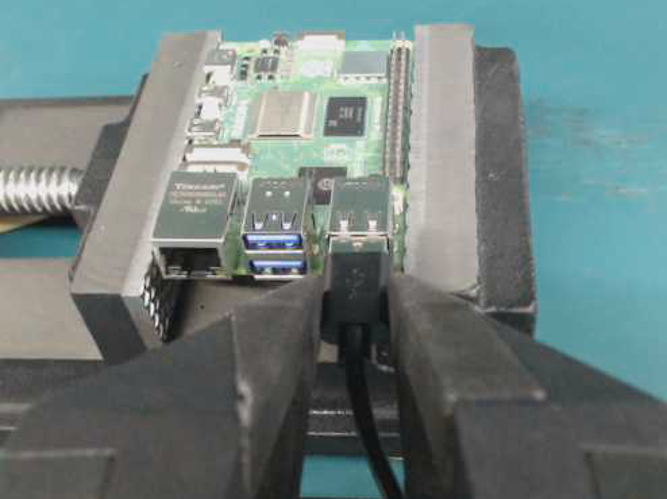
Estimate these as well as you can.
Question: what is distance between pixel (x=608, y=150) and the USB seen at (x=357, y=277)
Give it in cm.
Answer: 15.7 cm

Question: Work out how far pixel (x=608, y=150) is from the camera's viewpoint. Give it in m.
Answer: 0.290 m

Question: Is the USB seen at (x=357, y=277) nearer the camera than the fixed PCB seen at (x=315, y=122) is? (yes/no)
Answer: Yes

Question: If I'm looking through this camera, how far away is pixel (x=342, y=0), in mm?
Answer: 369 mm

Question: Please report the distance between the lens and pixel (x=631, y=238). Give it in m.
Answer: 0.262 m

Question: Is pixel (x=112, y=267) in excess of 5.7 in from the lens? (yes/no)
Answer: Yes

